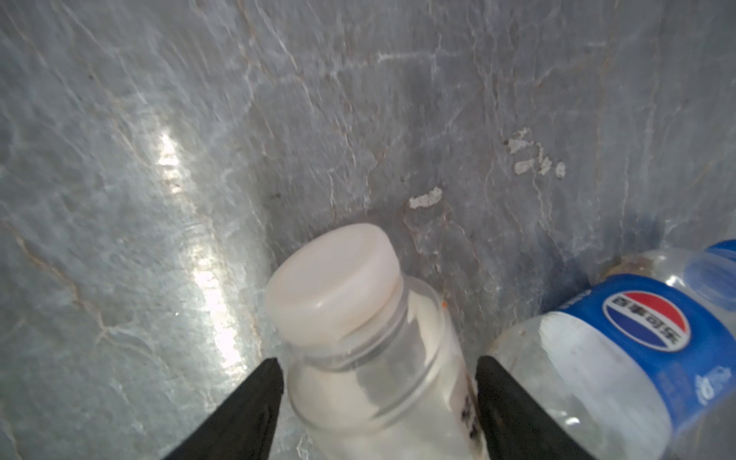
<question>The bottle located at (x=625, y=363), left of the hand or right of it? Answer in a sentence.</question>
<answer>It's right for the bottle located at (x=625, y=363).</answer>
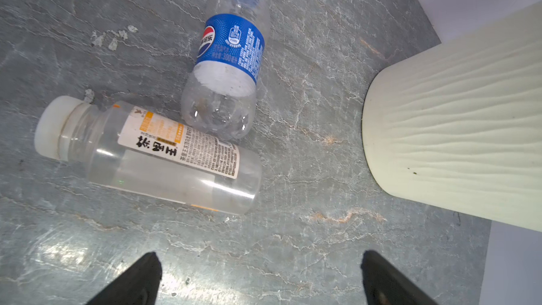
<question>The bottle located at (x=141, y=153), left of the hand or right of it? Answer in a sentence.</question>
<answer>It's left for the bottle located at (x=141, y=153).</answer>
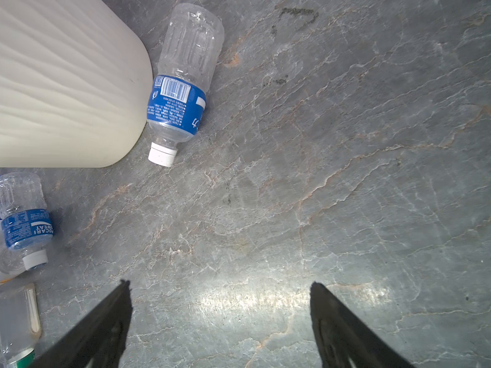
<question>The Pocari bottle located at (x=27, y=226), left of the hand or right of it? Answer in a sentence.</question>
<answer>It's left for the Pocari bottle located at (x=27, y=226).</answer>
